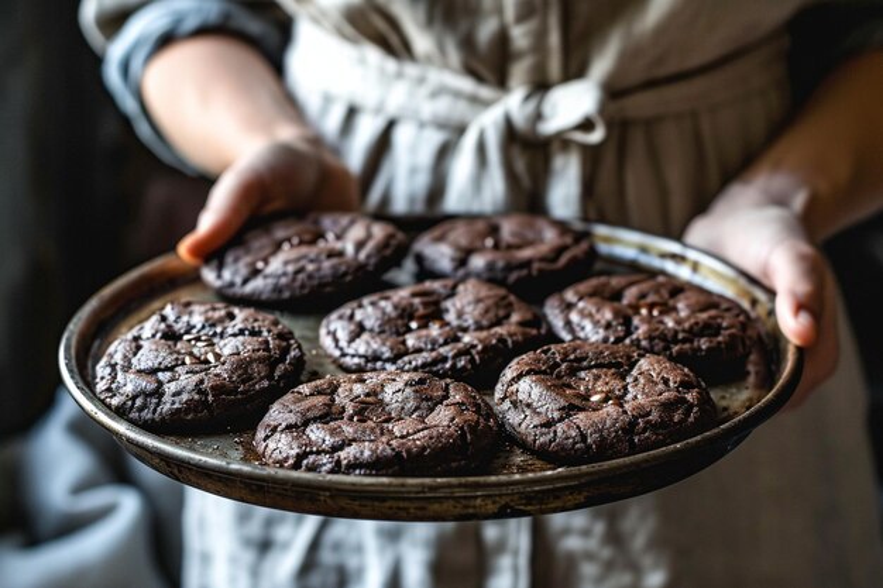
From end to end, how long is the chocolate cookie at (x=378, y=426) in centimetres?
10.6
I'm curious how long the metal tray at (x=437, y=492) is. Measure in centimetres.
30.0
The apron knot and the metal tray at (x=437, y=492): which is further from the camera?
apron knot
